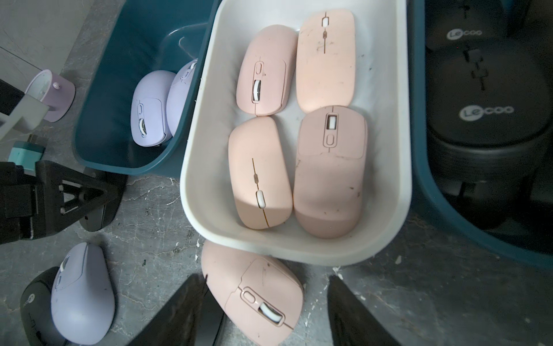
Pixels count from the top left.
<question>Suppose you drive the end effector forward by 10 centimeters. Would you still come up short of the white bin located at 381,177?
1. No
2. Yes</question>
<answer>1. No</answer>
<question>Can you tell which is nearer the fingertips, the black mouse located at 39,333 or the pale pink oval mouse located at 331,156?
1. the black mouse
2. the pale pink oval mouse</question>
<answer>2. the pale pink oval mouse</answer>
<question>Which horizontal and vertical shift centers the end effector on the white bin?
1. left 8.0 centimeters and up 2.4 centimeters
2. left 8.0 centimeters and down 2.4 centimeters
3. right 8.0 centimeters and up 2.4 centimeters
4. right 8.0 centimeters and down 2.4 centimeters</question>
<answer>3. right 8.0 centimeters and up 2.4 centimeters</answer>
